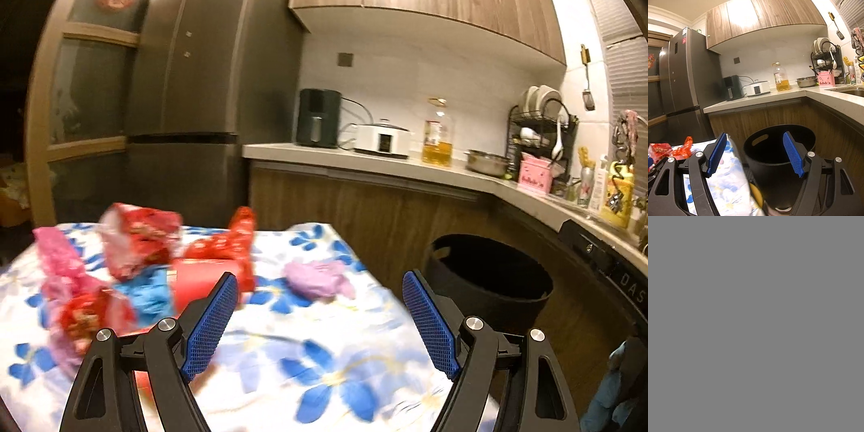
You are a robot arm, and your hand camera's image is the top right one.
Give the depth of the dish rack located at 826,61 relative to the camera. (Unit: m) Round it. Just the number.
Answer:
0.79
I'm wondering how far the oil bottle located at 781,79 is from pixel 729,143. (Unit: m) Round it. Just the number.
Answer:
0.89
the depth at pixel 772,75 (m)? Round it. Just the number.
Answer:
1.31
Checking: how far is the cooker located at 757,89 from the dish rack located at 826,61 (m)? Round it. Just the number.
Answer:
0.81
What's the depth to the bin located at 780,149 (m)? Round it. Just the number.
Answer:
0.39
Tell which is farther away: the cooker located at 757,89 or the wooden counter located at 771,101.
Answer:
cooker
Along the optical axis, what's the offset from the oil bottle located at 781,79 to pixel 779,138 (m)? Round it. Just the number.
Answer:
-0.69
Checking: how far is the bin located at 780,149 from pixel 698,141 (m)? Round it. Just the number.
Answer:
0.92
